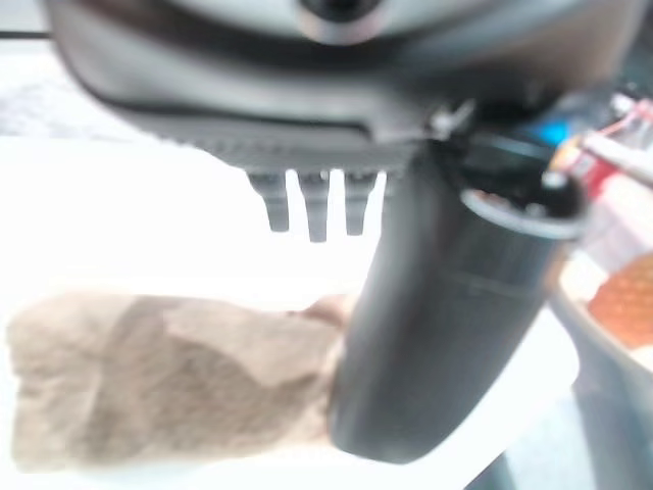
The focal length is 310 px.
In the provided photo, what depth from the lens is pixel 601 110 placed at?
0.049 m

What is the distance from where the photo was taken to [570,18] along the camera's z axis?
0.036 m

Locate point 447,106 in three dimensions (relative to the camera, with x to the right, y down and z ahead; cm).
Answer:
(1.7, -2.4, 4.9)

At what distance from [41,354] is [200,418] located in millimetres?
46

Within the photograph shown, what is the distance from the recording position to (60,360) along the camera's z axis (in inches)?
3.31

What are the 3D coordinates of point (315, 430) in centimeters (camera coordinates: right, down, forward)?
(-0.7, 5.0, 8.9)

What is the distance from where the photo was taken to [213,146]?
61 millimetres

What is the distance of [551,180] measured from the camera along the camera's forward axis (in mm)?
49

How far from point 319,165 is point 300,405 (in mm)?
67

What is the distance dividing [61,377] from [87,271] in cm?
9.1

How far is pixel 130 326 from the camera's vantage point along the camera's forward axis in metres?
0.088

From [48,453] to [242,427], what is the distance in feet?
0.180

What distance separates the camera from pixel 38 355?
8.3cm

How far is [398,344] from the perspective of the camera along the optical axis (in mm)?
63

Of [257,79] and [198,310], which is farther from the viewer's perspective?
[198,310]

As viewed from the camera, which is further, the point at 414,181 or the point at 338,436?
the point at 338,436

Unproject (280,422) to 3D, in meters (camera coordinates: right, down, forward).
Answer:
(-0.018, 0.047, 0.089)

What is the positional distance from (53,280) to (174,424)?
0.366 ft

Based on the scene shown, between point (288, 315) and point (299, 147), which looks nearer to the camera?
point (299, 147)

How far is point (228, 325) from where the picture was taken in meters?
0.092
